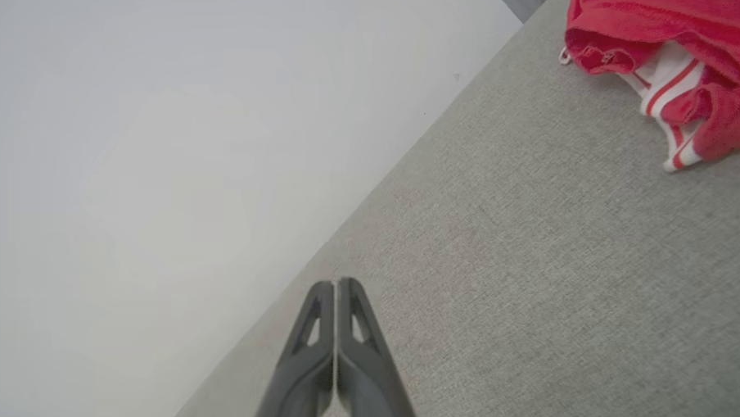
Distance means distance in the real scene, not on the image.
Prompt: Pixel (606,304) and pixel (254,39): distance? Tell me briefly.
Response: Roughly 507 millimetres in a straight line.

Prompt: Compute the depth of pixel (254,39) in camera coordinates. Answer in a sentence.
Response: It's roughly 532 millimetres from the lens.

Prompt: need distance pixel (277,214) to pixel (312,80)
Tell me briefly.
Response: Looks like 207 millimetres.

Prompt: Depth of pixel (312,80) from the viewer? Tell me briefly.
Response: About 566 millimetres from the camera.

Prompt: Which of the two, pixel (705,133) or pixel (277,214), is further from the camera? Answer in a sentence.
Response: That would be pixel (277,214).

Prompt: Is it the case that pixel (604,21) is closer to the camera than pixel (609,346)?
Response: No

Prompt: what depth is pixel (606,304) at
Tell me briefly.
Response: Estimated at 182 millimetres.

